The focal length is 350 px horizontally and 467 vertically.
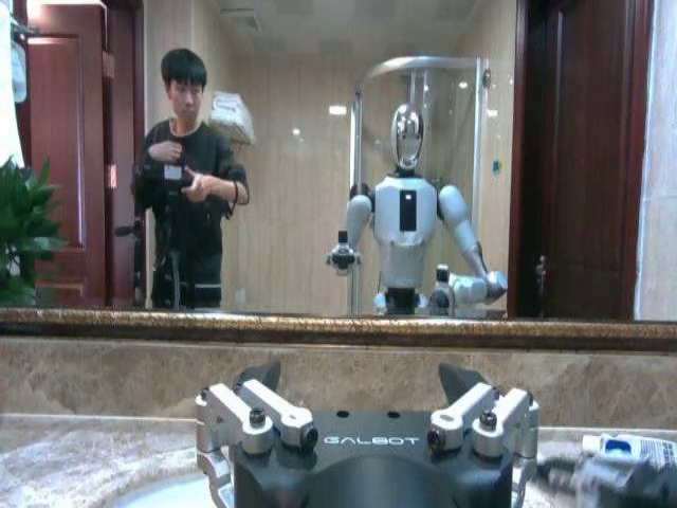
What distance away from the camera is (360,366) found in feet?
1.615

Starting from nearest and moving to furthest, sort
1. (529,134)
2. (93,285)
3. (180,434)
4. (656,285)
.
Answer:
(180,434)
(656,285)
(529,134)
(93,285)

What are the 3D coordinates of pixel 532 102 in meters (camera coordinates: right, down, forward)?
(0.574, -0.354, 1.048)

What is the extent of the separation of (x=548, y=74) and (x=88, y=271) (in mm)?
2275

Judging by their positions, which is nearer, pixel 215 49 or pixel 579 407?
pixel 579 407

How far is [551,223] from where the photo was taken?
1.029m

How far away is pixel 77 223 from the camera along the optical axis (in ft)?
6.290

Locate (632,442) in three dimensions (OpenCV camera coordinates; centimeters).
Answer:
(35.7, 17.2, 42.7)

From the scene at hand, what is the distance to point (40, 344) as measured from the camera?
467 millimetres

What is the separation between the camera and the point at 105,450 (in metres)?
0.403

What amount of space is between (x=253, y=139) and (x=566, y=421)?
265.5 cm

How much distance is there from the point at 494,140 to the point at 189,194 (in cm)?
102.0

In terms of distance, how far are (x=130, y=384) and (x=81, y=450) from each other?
0.081m

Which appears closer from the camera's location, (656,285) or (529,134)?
(656,285)

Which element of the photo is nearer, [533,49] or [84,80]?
[533,49]

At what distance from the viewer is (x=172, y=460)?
399 millimetres

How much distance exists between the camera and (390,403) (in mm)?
493

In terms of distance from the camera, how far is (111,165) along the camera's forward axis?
1966 millimetres

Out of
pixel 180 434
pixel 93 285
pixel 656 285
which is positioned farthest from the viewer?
pixel 93 285

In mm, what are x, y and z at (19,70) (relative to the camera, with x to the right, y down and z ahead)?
(-1182, -511, 1265)

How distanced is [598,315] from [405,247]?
1.600 ft

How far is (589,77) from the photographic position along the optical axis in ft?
2.924

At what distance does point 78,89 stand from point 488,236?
2.223m
